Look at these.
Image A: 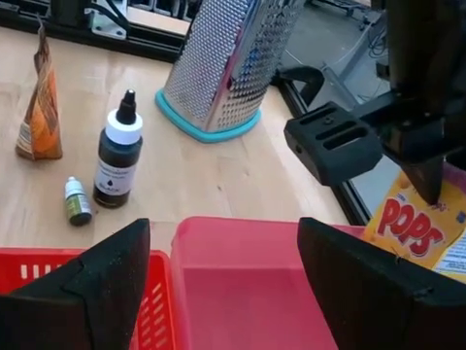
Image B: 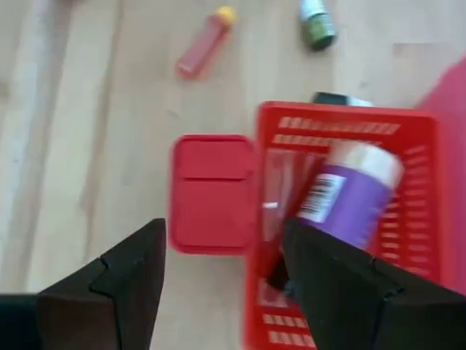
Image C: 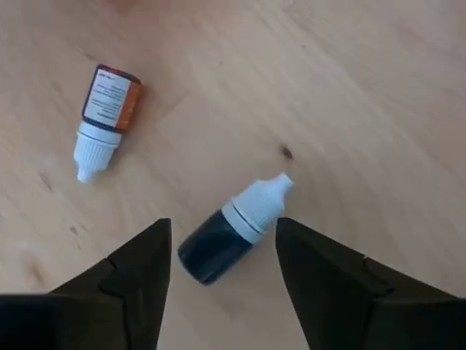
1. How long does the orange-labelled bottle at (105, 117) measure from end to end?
5.0 cm
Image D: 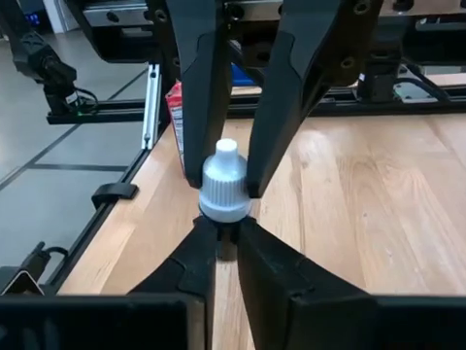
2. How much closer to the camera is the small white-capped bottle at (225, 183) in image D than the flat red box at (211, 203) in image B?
7.5 cm
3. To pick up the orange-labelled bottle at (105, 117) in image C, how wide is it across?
1.8 cm
